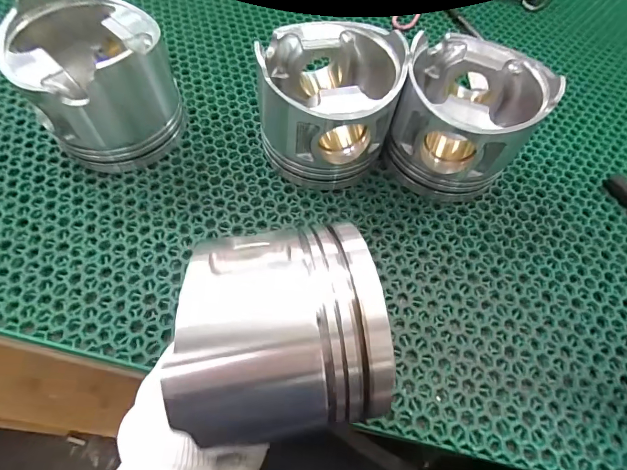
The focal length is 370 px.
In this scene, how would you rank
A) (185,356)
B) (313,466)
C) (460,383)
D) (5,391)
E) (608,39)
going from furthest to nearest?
(5,391) > (608,39) > (313,466) > (460,383) > (185,356)

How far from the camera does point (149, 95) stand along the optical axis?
0.992 ft

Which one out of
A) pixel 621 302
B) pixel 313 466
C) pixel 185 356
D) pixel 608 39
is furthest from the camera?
pixel 608 39

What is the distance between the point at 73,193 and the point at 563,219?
1.403 feet

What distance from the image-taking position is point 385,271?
0.299 m

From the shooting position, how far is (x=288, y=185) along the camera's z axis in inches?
12.99

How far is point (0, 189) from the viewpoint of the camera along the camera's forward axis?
1.014 ft

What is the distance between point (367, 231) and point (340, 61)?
144 mm

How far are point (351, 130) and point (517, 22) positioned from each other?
1.135ft

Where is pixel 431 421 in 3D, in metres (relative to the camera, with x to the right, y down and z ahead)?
(0.080, 0.126, 0.249)

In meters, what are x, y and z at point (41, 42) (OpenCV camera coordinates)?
(-0.206, -0.146, 0.280)

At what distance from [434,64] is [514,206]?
145 mm

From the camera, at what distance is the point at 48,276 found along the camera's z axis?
0.911 feet

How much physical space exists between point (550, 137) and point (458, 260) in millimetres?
187

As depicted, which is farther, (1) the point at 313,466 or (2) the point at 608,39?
(2) the point at 608,39

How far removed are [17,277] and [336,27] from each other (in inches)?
12.32

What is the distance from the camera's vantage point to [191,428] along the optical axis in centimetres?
16.1

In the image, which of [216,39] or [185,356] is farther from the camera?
[216,39]

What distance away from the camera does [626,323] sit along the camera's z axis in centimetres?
28.7

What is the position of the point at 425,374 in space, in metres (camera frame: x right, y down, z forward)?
(0.080, 0.099, 0.263)

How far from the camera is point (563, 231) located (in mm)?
324

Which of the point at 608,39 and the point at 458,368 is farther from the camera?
the point at 608,39

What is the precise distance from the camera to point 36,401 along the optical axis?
630 millimetres
